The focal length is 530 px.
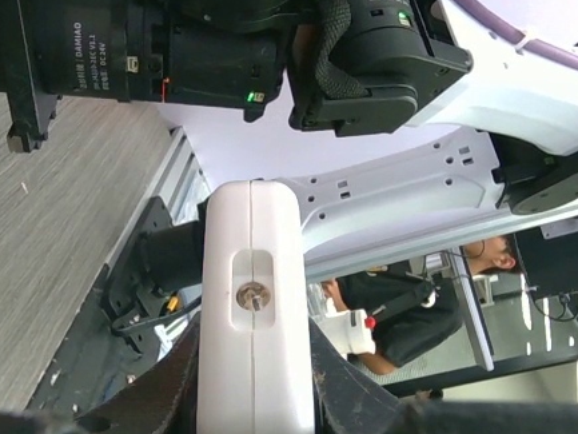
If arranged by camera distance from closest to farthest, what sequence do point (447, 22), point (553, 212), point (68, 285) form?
point (447, 22) → point (68, 285) → point (553, 212)

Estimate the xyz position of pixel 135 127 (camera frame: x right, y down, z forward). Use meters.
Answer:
(-0.179, -0.103, 0.610)

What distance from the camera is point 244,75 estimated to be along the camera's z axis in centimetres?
23.8

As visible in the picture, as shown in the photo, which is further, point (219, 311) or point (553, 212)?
point (553, 212)

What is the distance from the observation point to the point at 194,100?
0.814 ft

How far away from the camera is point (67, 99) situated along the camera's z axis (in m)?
0.475

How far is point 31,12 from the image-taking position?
214mm

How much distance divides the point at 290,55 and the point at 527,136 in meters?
0.199

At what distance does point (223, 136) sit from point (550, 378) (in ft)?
14.483

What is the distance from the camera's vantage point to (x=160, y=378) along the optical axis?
0.086m

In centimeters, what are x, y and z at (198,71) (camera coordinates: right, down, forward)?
(-4.0, -6.4, 23.4)

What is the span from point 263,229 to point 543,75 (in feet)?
0.976

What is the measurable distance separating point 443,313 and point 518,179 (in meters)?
1.411

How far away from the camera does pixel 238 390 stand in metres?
0.071

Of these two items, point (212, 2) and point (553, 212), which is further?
point (553, 212)

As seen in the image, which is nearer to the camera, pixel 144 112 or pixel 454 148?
pixel 454 148

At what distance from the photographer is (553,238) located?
960 millimetres

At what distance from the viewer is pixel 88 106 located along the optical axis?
0.512 meters

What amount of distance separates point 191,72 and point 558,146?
279mm

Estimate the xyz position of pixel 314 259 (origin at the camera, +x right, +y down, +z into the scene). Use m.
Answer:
(0.041, 0.072, 0.868)

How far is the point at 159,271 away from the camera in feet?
1.633

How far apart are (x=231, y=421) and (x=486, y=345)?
3.425 ft

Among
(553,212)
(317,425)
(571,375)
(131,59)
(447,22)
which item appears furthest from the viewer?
(571,375)
